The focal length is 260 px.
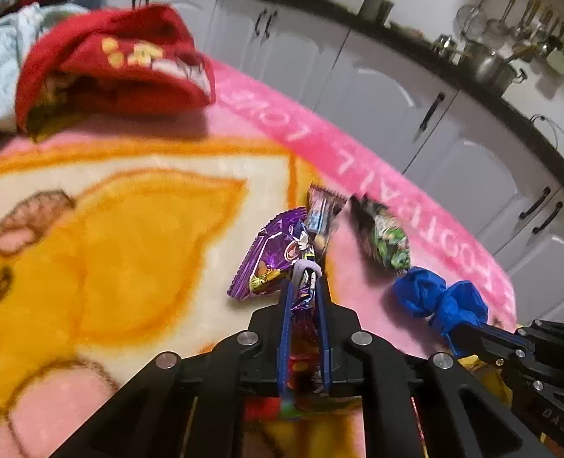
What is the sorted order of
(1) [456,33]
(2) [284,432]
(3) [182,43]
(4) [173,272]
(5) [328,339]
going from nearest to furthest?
(5) [328,339] → (2) [284,432] → (4) [173,272] → (3) [182,43] → (1) [456,33]

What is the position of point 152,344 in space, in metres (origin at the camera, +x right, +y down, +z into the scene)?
(-0.066, 0.058, 0.112)

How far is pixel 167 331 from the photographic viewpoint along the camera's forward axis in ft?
0.39

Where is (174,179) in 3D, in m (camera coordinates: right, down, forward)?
(-0.083, -0.038, 0.187)

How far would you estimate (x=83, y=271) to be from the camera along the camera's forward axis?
12.0 cm

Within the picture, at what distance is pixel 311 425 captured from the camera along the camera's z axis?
0.349 feet

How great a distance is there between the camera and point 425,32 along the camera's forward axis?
81.8cm

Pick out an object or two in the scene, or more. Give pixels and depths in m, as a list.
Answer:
- bag [437,297]: 0.148 m
- purple wrapper [267,254]: 0.137 m

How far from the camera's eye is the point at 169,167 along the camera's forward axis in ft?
0.64

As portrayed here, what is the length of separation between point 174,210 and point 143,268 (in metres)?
0.05

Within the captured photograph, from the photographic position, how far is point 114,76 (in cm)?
15.8

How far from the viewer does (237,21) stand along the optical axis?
3.033ft

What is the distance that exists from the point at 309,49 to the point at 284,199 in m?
0.84

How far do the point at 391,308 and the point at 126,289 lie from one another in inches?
6.78

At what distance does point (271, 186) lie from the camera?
0.21m

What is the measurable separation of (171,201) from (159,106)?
0.10 m

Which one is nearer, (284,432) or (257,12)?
(284,432)

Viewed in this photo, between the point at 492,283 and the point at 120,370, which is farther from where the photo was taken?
the point at 492,283
